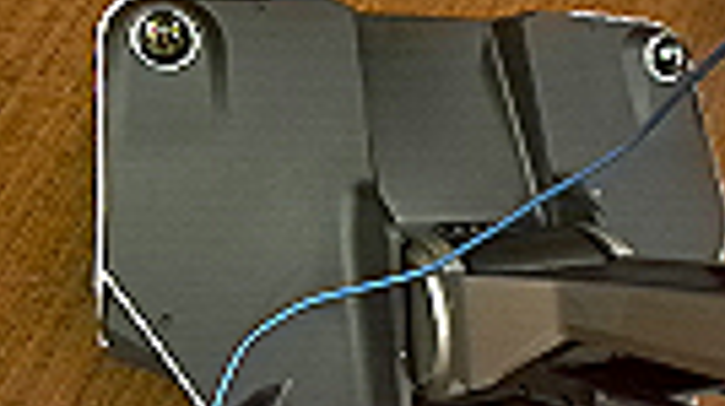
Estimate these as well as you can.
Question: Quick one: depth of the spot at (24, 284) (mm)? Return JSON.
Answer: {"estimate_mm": 625}

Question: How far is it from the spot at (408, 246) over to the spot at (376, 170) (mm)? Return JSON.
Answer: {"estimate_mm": 88}

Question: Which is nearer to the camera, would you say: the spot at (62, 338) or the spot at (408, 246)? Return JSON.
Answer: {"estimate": "spot at (408, 246)"}

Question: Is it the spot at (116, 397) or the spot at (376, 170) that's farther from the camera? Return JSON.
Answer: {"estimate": "spot at (116, 397)"}

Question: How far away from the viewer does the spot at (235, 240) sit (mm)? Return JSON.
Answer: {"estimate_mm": 401}

